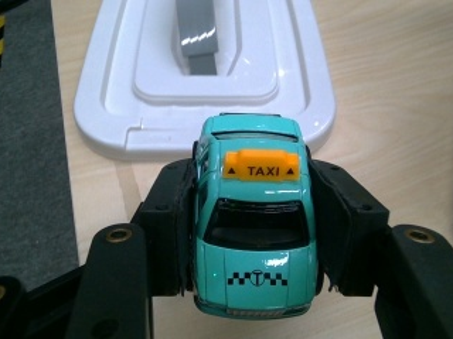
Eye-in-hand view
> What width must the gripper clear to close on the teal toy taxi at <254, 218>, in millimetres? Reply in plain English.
Edge to edge, the teal toy taxi at <254, 218> spans 34 mm.
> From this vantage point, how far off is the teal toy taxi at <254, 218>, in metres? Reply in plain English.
The teal toy taxi at <254, 218> sits 0.087 m from the camera.
